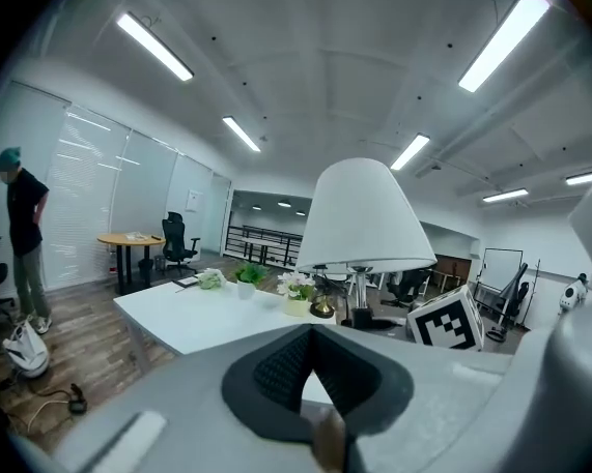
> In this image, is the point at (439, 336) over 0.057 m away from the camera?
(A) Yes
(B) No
(A)
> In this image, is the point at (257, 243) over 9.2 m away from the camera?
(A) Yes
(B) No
(B)
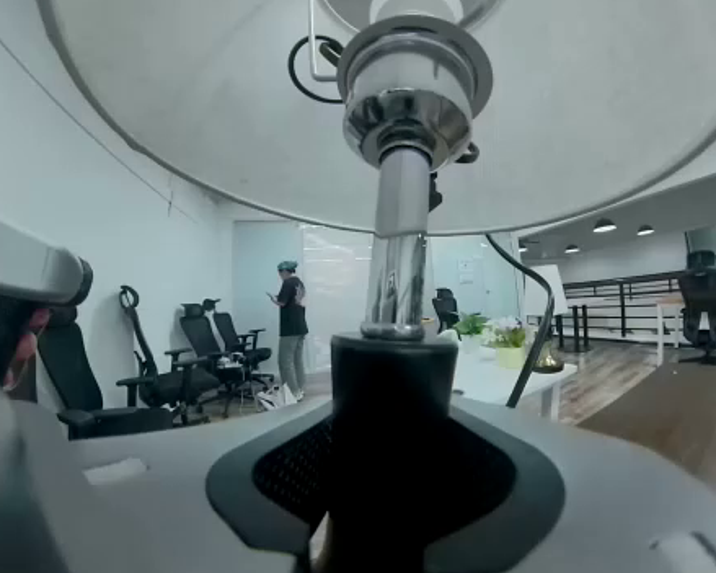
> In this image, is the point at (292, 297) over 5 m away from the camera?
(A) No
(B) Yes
(A)
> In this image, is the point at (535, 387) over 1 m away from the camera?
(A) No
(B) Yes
(A)
